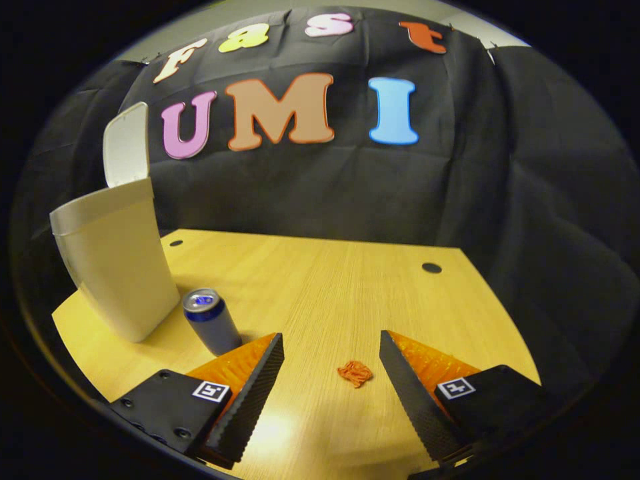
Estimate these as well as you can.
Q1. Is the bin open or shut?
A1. Open, lid raised

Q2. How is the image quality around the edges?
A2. The edges are dark and curved, as if shot through a fisheye lens.

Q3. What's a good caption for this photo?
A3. Robot gripper over a desk with a can and bin

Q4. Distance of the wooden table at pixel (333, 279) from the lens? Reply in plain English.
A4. Around 47.7 centimeters.

